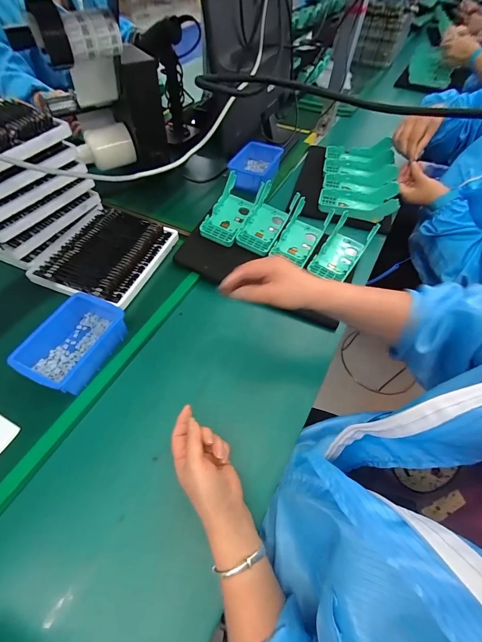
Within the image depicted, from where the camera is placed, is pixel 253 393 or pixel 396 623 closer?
pixel 396 623

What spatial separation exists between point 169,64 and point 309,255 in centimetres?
61.2

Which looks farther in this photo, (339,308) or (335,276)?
(335,276)

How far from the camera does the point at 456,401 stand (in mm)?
184

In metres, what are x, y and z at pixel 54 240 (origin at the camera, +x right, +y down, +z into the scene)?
(-0.384, -0.158, 0.561)

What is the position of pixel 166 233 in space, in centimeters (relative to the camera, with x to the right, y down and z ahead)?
(-15.8, -17.7, 58.9)

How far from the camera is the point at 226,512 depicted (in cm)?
27.8

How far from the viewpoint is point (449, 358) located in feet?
1.10

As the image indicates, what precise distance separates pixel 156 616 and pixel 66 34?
881 millimetres

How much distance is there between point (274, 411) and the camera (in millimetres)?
524

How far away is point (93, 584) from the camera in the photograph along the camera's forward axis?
341 millimetres

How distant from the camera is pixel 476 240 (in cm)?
65.3

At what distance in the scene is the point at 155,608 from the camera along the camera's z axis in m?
0.34

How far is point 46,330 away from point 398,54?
5.908ft

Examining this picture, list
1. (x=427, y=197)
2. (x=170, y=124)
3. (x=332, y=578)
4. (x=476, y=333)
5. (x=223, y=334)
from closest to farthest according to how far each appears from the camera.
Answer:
(x=332, y=578) → (x=476, y=333) → (x=223, y=334) → (x=427, y=197) → (x=170, y=124)

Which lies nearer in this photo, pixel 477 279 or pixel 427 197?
pixel 477 279

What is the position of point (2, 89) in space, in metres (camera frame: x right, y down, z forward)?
(-0.654, -0.622, 0.785)

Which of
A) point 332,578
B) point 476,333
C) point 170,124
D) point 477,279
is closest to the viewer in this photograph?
point 332,578

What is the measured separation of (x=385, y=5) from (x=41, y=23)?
1.46m

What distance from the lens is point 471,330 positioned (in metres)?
0.32

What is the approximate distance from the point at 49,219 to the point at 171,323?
326 mm

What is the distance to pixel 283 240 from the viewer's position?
2.001 feet

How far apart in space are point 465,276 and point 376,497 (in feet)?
2.11
